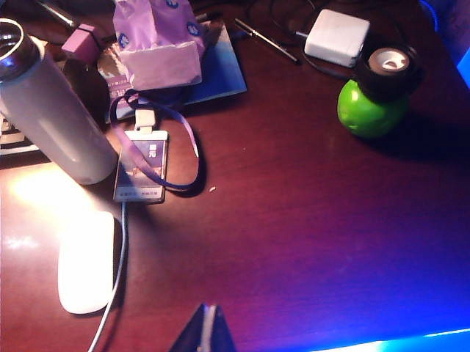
Input: How much approach distance remains between the fingertips and the computer mouse? Use a full sentence.
Output: Looking down the gripper's axis, the fingertips are behind the computer mouse by 8.3 inches.
Input: what sideways move puts the gripper in line with the computer mouse? Use a full sentence.
Output: Centering the tool tip on the computer mouse calls for a sideways translation of 6.4 inches to the left.
